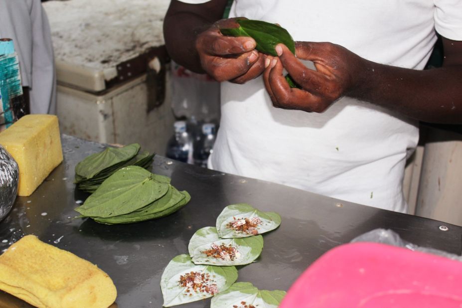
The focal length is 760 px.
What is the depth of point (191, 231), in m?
1.144
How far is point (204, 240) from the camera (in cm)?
111.4
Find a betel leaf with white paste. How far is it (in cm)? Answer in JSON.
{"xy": [193, 281], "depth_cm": 104.0}
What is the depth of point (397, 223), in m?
1.159
